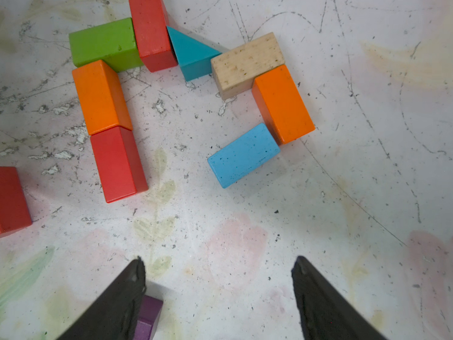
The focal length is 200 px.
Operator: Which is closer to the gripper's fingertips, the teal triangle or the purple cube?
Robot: purple cube
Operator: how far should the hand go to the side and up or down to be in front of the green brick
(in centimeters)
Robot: left 10.1 / up 9.0
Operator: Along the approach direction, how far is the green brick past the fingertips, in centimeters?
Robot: 14.6
